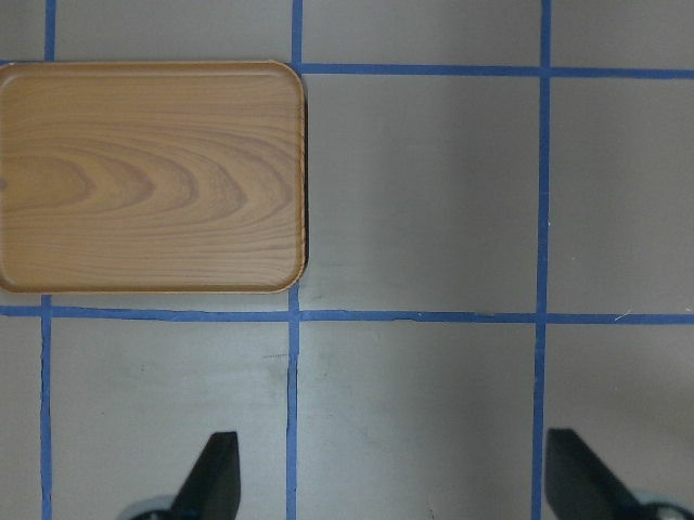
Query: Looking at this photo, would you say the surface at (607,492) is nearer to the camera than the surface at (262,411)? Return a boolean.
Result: True
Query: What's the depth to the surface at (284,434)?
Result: 50 centimetres
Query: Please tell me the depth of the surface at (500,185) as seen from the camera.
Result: 49 centimetres
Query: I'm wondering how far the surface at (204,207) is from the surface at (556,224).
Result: 35 centimetres
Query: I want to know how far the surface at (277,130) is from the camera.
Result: 49 centimetres
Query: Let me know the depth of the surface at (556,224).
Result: 49 centimetres
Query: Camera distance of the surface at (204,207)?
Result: 49 centimetres
